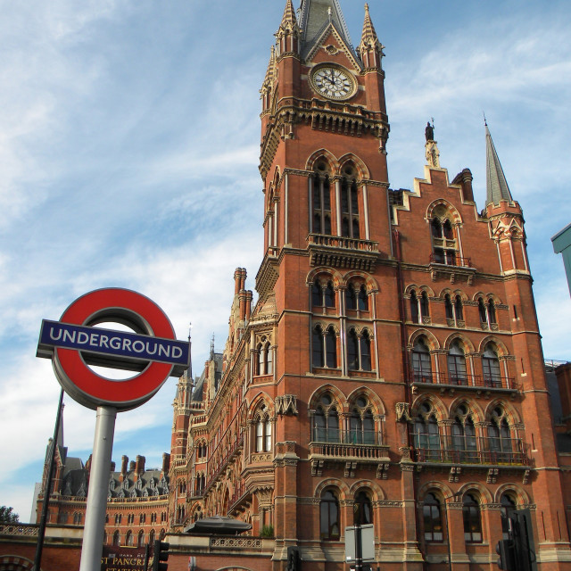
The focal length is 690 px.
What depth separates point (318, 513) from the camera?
40.9 meters

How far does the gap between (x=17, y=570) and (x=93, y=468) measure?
25651 mm

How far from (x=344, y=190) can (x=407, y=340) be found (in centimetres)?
1225

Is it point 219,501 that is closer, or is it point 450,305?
point 450,305

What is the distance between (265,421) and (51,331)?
28.7 m

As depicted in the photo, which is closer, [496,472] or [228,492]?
[496,472]

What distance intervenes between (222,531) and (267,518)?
10.2 ft

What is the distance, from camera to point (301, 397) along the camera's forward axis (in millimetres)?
43406

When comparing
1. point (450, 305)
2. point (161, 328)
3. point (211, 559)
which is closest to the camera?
point (161, 328)

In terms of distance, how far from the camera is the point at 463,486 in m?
44.1

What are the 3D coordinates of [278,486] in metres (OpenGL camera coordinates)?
(-0.40, -11.91, -40.84)

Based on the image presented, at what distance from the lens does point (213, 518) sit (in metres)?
40.5

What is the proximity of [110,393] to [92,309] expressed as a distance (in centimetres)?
248

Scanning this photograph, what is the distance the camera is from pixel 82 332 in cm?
1839

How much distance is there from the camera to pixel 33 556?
39.2 m

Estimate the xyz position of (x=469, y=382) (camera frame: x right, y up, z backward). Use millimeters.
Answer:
(12575, -6607, -47094)

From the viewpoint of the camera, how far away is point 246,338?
165 feet

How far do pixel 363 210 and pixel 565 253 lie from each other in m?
21.3

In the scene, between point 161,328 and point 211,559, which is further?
point 211,559

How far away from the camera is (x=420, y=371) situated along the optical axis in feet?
154

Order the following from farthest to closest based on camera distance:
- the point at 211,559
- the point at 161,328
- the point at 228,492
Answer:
the point at 228,492, the point at 211,559, the point at 161,328

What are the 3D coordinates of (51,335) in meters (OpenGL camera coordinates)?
(-6.09, -1.29, -17.94)

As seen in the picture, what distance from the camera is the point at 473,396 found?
153 ft
